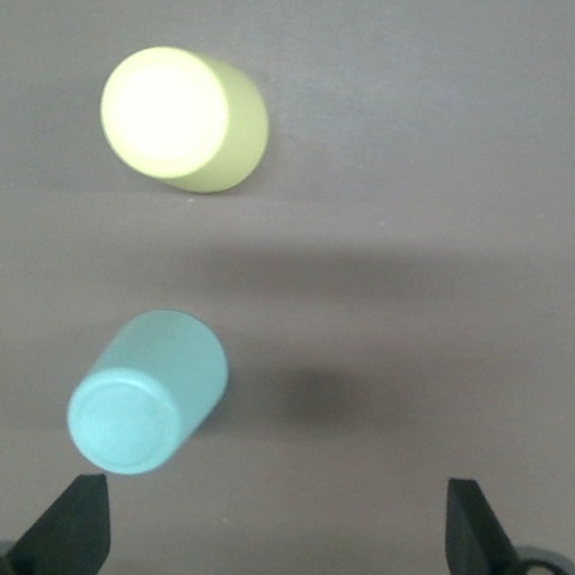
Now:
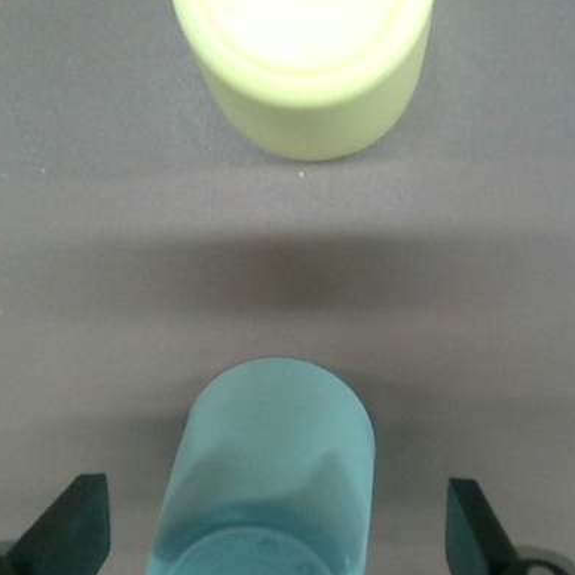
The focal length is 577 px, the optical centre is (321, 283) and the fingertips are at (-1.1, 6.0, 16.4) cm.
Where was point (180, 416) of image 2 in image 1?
[106, 340]
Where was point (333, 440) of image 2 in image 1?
[192, 359]
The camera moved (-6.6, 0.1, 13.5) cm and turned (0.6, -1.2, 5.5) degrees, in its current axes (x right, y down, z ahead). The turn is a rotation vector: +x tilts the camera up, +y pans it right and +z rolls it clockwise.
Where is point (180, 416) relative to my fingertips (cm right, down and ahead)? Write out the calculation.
Same point in image 1: (106, 340)
Lens distortion: small
Corrected for the turn = (106, 340) rotated by (-0.6, 1.2, -5.5) degrees = (126, 365)
Disparity in x = 126 - 180 = -54 px
Pixels from centre = 126 - 321 = -195 px
Depth = (focal length × move right - pixels from centre × move ahead) / disparity = (577 × (-6.6) - (-195) × 13.5) / (-54) = (-3808.2 - (-2632.5)) / (-54) = -1175.7 / (-54) = 21.8 cm
Right of the camera = (x - centre x) × depth / focal length = (180 - 321) × 21.8 / 577 = -5.3 cm
Down from the camera = (y - centre y) × depth / focal length = (416 - 283) × 21.8 / 577 = 5.0 cm
From the fingertips = (right, down, depth) - fingertips = (-5.3, 5.0, 21.8) - (-1.1, 6.0, 16.4) = (-4.2, -1.0, 5.4) cm
Is that point where the fingertips would close? no
